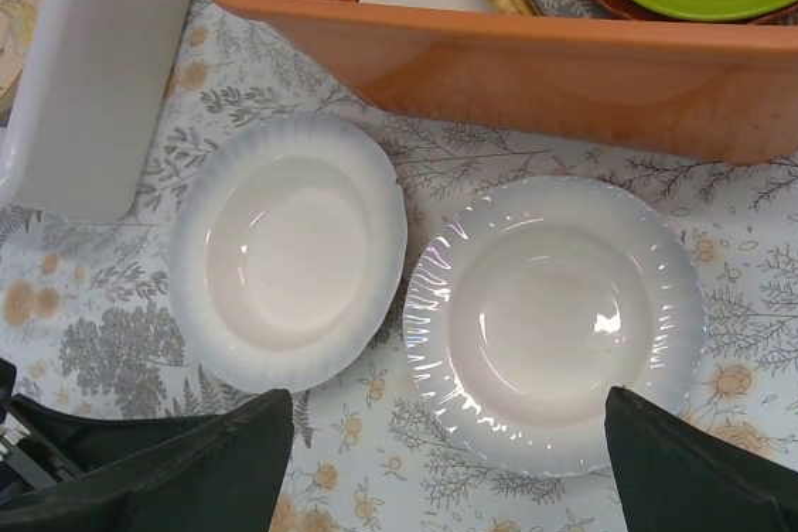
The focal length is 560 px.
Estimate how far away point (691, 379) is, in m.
0.305
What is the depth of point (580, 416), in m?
0.335
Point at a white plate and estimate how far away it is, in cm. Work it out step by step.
Position in the image: (555, 296)
Opposite edges: (435, 414), (672, 232)
Span in the image = √((672 - 435)² + (414 - 232)²) = 299 px
Actual span ≈ 17.7 cm
Distance from the camera = focal length × actual span / span in the image = 560 × 17.7 / 299 = 33.2 cm
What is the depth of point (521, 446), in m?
0.334
